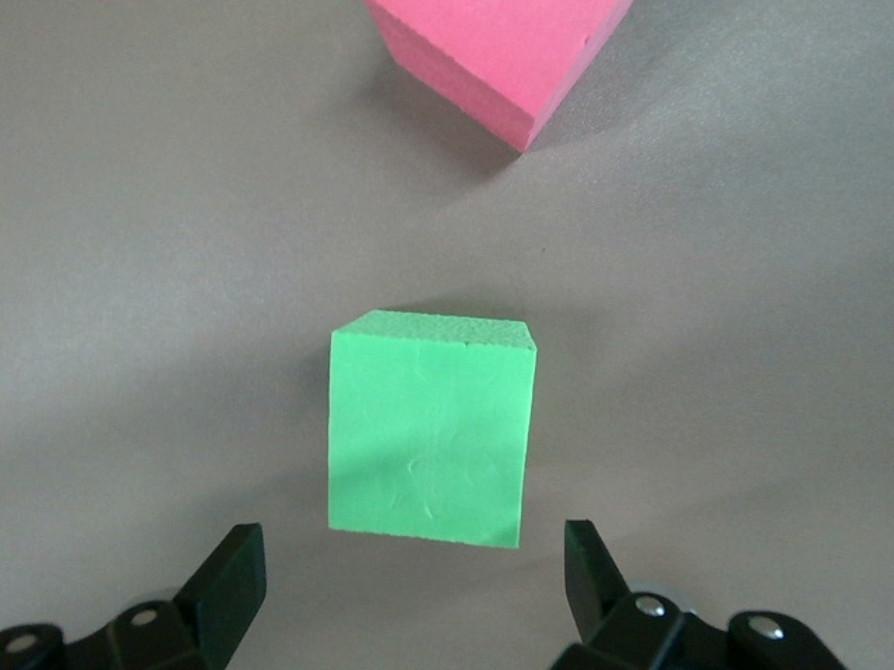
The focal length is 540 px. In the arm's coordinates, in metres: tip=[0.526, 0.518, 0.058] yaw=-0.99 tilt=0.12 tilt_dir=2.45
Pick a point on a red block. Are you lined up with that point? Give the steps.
Red block: pixel (495, 56)
Spot straight below the gripper: (438, 462)
Gap right in the picture ≈ 0.023 m
Gap up in the picture ≈ 0.134 m
Picture right, in the arm's axes = (cos(yaw), sin(yaw)) = (cos(-0.99), sin(-0.99)) = (0.549, -0.836)
Picture up, in the arm's axes = (-sin(yaw), cos(yaw)) = (0.836, 0.549)
Move = gap right * picture right + gap up * picture up = 0.023 * (0.549, -0.836) + 0.134 * (0.836, 0.549) = (0.125, 0.054) m
Goal = tip + move = (0.526, 0.518) + (0.125, 0.054) = (0.651, 0.572) m
Length of the move = sqrt(0.125^2 + 0.054^2) = 0.136 m
Lined up (within 0.02 m)? 0.136 >= 0.02, so no
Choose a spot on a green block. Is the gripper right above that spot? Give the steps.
Green block: pixel (432, 432)
Spot straight below the gripper: (438, 462)
Gap right in the picture ≈ 0.006 m
Gap up in the picture ≈ 0.035 m
Picture right, in the arm's axes = (cos(yaw), sin(yaw)) = (cos(-0.99), sin(-0.99)) = (0.549, -0.836)
Picture up, in the arm's axes = (-sin(yaw), cos(yaw)) = (0.836, 0.549)
Move = gap right * picture right + gap up * picture up = 0.006 * (0.549, -0.836) + 0.035 * (0.836, 0.549) = (0.033, 0.014) m
Goal = tip + move = (0.526, 0.518) + (0.033, 0.014) = (0.559, 0.532) m
Length of the move = sqrt(0.033^2 + 0.014^2) = 0.036 m
Lined up (within 0.02 m)? 0.036 >= 0.02, so no
